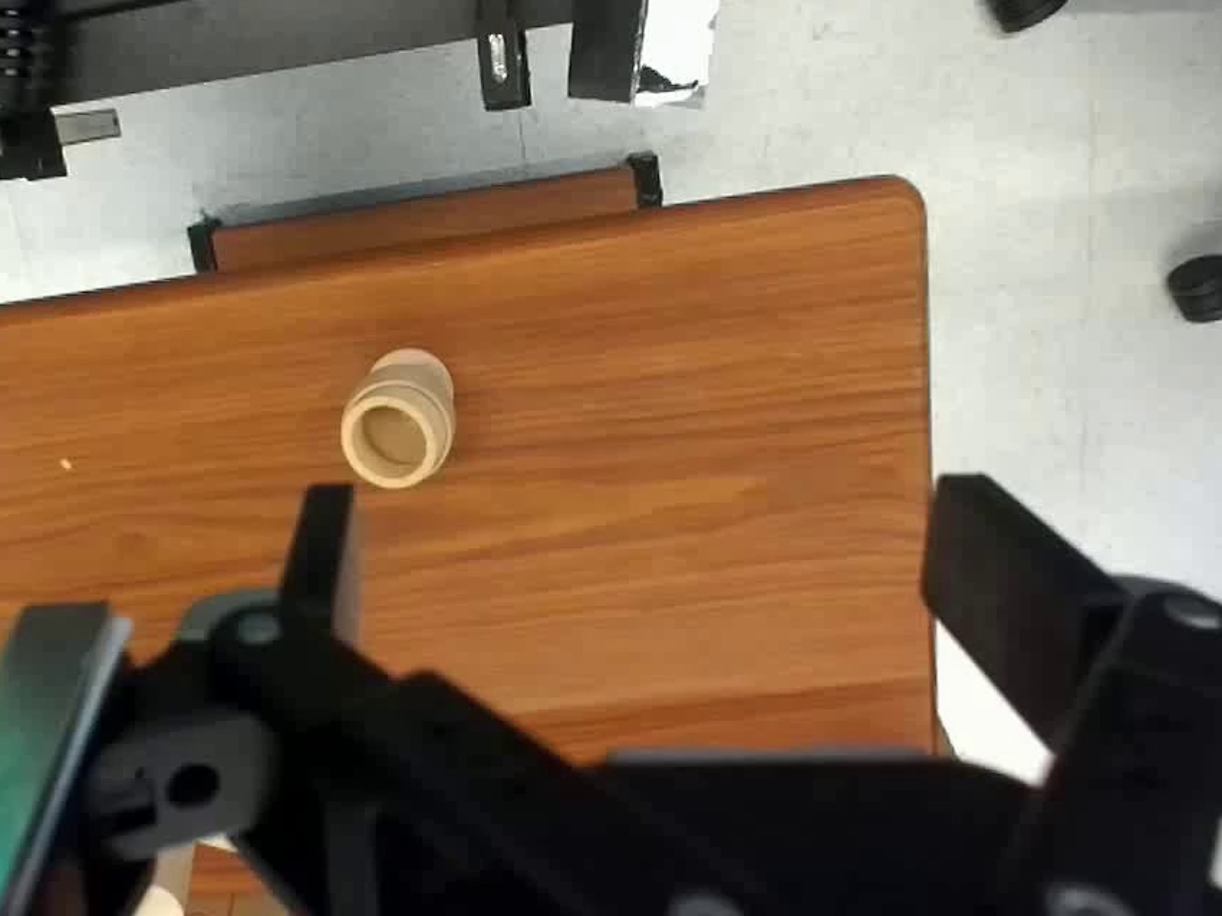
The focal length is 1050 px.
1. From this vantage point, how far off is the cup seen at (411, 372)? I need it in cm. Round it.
Depth: 44 centimetres.
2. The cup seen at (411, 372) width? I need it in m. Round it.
Close to 0.05 metres.
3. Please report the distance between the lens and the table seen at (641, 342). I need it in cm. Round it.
The depth is 47 centimetres.
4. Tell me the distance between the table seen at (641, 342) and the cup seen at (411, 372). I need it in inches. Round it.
About 4 inches.
